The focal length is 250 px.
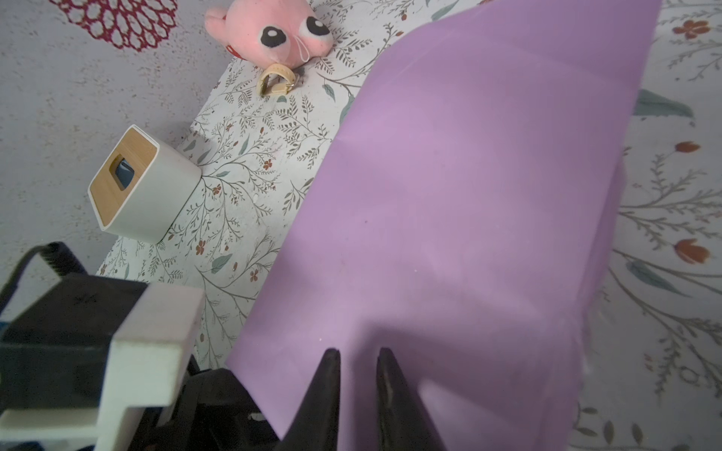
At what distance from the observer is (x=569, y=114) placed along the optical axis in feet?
0.285

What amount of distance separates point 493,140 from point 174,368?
0.450 feet

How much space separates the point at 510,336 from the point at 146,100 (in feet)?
2.056

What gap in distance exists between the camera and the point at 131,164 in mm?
356

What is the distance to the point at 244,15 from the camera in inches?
11.31

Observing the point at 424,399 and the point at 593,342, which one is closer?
the point at 424,399

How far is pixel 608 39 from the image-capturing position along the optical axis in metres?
0.086

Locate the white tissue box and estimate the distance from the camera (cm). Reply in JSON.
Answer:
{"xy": [140, 183], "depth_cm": 31.6}

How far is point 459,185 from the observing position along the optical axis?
102mm

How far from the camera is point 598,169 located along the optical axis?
8.1 centimetres

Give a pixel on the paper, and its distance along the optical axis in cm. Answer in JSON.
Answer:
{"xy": [468, 214], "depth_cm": 9.7}

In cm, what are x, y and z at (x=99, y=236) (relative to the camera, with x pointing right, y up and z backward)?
(-48.6, -3.0, -47.0)

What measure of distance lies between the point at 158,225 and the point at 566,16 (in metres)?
0.445

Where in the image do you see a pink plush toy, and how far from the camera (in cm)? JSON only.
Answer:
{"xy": [269, 35], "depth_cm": 28.0}

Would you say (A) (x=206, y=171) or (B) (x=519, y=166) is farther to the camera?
(A) (x=206, y=171)

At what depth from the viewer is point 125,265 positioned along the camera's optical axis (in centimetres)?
38.3

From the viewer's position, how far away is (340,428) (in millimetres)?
95

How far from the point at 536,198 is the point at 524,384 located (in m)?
0.056

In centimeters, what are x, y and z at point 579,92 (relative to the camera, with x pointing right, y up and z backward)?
(7.6, 4.1, -8.7)

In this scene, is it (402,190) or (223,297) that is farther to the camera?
(223,297)
